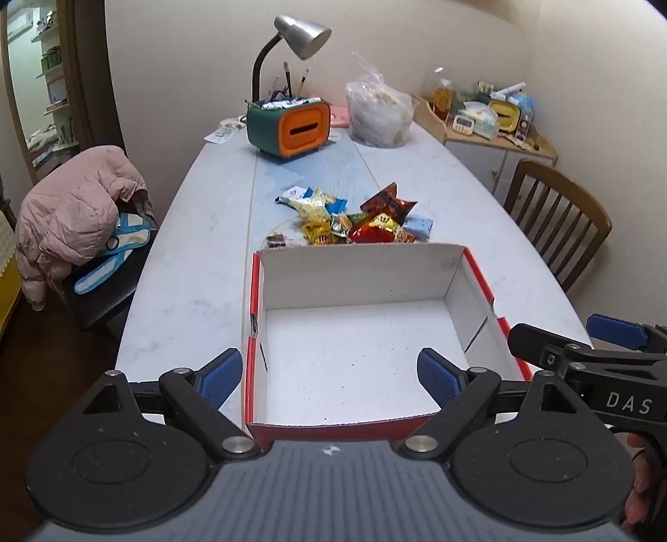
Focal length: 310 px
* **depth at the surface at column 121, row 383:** 7.6 centimetres.
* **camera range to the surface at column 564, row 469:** 4.1 centimetres.
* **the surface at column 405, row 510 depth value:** 4.1 centimetres.
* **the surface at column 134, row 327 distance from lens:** 39.7 centimetres.
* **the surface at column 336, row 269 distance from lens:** 40.2 centimetres.
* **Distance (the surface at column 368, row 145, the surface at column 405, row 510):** 95.8 centimetres.
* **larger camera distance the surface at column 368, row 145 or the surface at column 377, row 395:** The surface at column 368, row 145.
